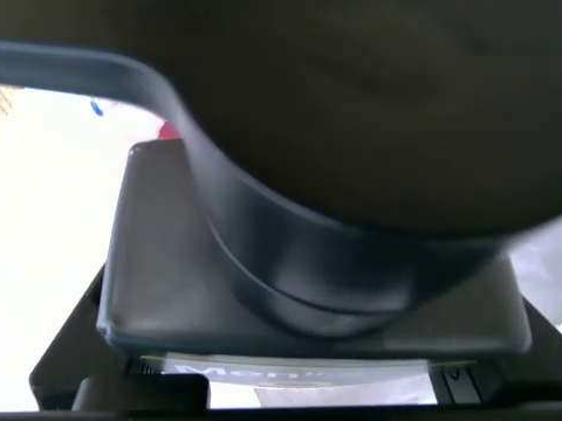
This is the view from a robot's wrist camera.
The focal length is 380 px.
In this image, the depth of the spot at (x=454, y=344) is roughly 7 centimeters.
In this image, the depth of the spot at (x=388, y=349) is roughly 7 centimeters.
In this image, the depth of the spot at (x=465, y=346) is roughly 7 centimeters.
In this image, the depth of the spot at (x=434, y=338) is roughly 7 centimeters.
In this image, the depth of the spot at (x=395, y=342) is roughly 7 centimeters.
